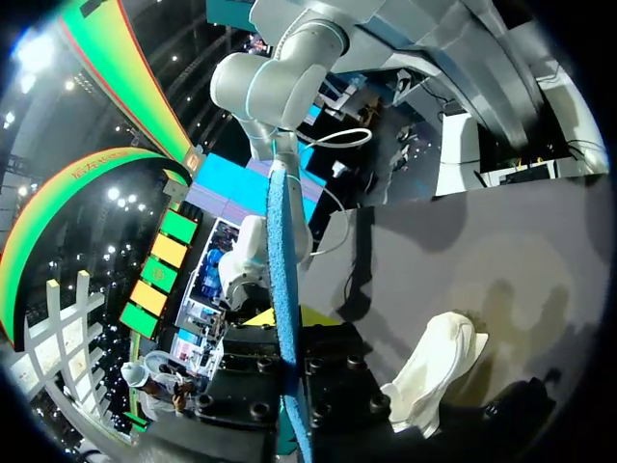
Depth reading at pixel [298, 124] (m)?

0.33

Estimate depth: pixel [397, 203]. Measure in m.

0.58

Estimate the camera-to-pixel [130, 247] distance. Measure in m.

4.50

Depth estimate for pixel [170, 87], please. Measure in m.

3.26

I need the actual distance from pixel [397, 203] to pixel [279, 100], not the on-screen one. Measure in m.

0.46

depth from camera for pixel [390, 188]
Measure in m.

1.92

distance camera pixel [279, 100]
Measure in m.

0.27

